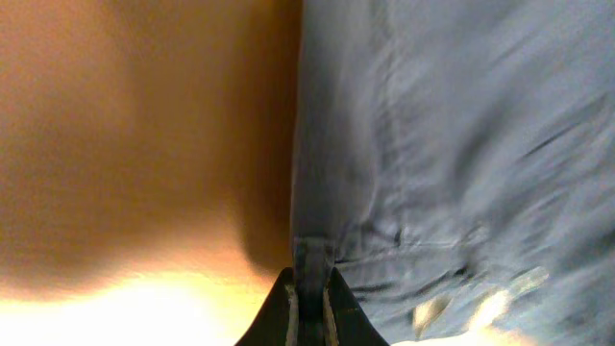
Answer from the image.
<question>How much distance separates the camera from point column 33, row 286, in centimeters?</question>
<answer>~8.9 cm</answer>
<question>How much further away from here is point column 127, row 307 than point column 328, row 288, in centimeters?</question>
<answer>~2.6 cm</answer>
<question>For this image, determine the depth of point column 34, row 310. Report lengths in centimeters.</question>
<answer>~8.9 cm</answer>
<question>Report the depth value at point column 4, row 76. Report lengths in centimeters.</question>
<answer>~7.8 cm</answer>
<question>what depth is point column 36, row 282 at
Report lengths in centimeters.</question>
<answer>~8.9 cm</answer>
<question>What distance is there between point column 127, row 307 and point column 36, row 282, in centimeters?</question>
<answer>~2.6 cm</answer>
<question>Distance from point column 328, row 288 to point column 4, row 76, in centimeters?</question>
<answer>~9.7 cm</answer>
